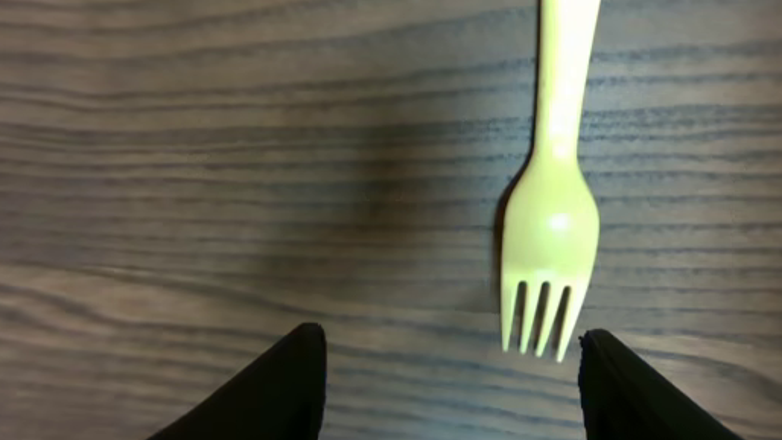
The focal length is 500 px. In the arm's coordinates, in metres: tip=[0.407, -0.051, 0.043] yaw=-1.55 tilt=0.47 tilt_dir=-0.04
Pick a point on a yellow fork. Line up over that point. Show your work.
Yellow fork: at (551, 230)
Spot straight below the gripper: (447, 288)
Gap right in the picture: about 0.028 m
Gap up in the picture: about 0.018 m
Picture right, in the arm's axes = (cos(yaw), sin(yaw)) = (cos(-1.55), sin(-1.55)) = (0.021, -1.000)
Picture up, in the arm's axes = (-sin(yaw), cos(yaw)) = (1.000, 0.021)
Move = gap right * picture right + gap up * picture up = 0.028 * (0.021, -1.000) + 0.018 * (1.000, 0.021) = (0.019, -0.028) m
Goal = tip + move = (0.407, -0.051) + (0.019, -0.028) = (0.426, -0.079) m
Length of the move = sqrt(0.019^2 + (-0.028)^2) = 0.034 m
Lined up before moving (within 0.02 m)? 0.034 >= 0.02, so no
